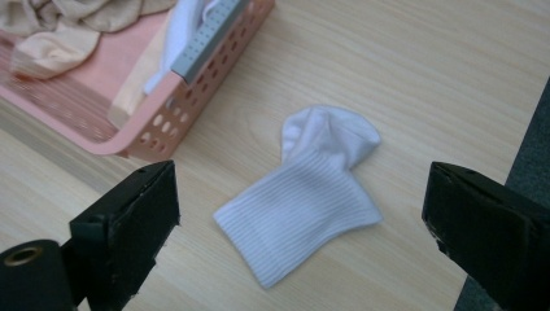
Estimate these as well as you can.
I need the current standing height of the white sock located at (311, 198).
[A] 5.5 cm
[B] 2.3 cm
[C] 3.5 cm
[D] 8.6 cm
C
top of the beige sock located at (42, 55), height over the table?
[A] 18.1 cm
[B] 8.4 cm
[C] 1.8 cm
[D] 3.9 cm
C
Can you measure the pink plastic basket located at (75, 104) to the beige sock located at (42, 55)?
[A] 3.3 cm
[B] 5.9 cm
B
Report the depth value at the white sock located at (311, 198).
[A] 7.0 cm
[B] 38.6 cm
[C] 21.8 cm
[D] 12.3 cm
C
